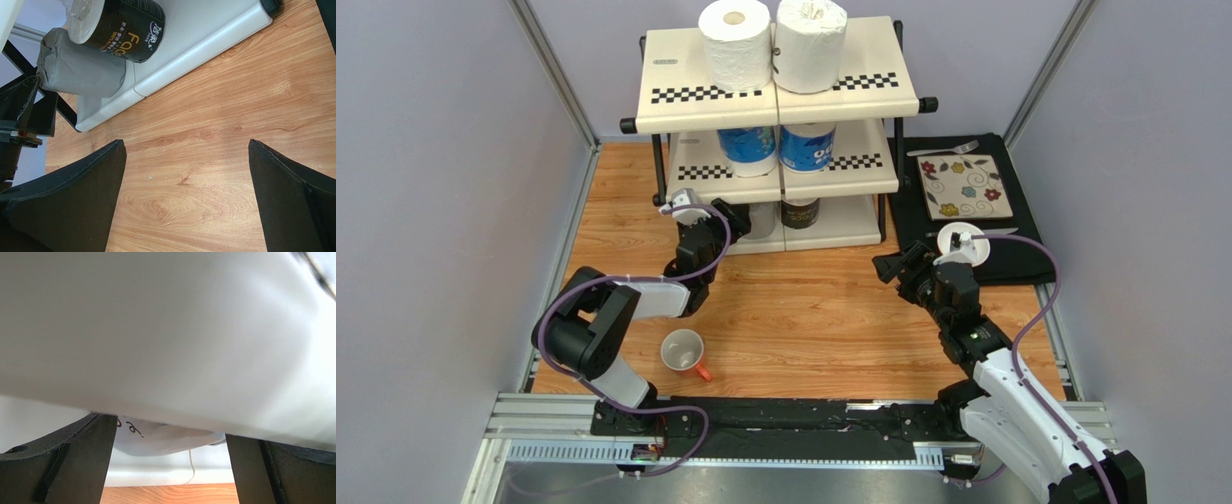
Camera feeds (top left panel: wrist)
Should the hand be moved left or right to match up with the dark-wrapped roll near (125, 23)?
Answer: I'd say left.
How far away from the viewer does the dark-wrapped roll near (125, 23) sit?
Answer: Depth: 315 mm.
